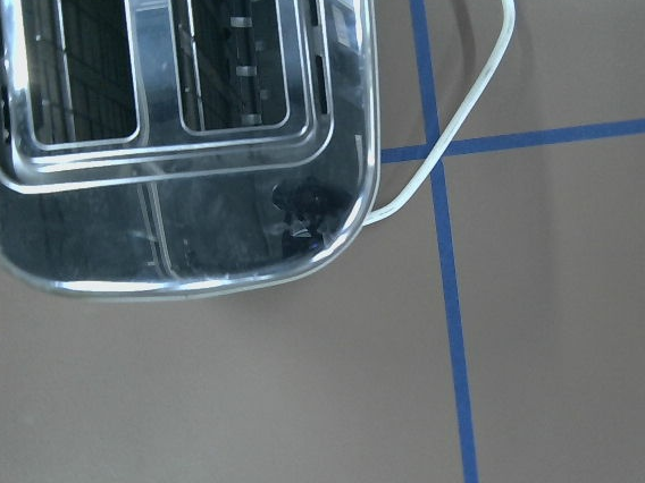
lens-to-pixel (181,93) distance	18.6cm.
pixel (326,286) distance from viewpoint	36.8cm.
pixel (43,84) observed depth	20.1cm.
